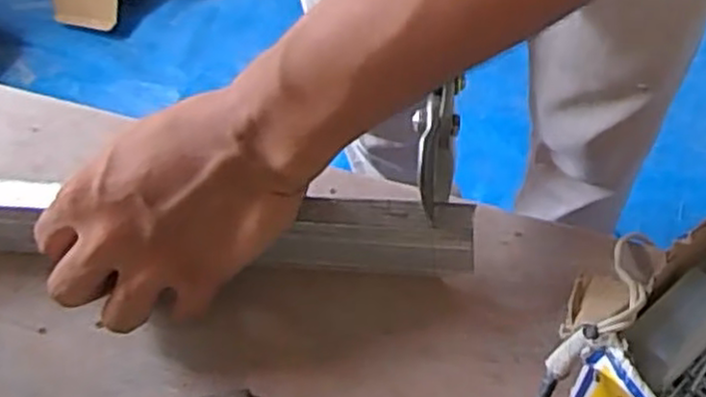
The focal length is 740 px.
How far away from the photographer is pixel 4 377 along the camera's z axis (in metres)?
0.398

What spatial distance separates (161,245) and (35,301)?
12.2 cm

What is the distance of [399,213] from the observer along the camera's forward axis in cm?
35.3

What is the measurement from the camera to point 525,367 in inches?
13.92

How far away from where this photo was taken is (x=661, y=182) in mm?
1212

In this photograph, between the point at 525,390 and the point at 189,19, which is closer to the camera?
the point at 525,390

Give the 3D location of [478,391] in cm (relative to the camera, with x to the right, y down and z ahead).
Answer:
(6.2, 9.5, 35.1)

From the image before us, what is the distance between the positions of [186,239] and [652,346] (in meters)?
0.208

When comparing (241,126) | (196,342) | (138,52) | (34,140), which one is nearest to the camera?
(241,126)

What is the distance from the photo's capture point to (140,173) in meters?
0.340

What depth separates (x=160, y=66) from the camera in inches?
59.19

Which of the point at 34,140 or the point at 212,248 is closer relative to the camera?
the point at 212,248

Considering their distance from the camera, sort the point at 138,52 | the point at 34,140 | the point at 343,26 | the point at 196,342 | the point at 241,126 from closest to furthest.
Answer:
the point at 343,26 < the point at 241,126 < the point at 196,342 < the point at 34,140 < the point at 138,52

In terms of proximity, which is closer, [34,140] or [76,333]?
[76,333]

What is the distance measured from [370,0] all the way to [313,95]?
50 millimetres

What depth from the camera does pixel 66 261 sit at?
35.4 centimetres

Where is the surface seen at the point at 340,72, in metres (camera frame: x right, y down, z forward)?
(-0.003, -0.047, 0.287)

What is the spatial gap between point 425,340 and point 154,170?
0.150 meters

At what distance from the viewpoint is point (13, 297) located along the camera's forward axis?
1.395ft

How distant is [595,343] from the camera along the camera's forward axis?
27.2 centimetres

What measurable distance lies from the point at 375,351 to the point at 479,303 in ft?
0.194

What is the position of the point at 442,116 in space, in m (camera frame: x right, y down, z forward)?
(0.045, -0.040, 0.361)

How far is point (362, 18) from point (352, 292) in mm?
165
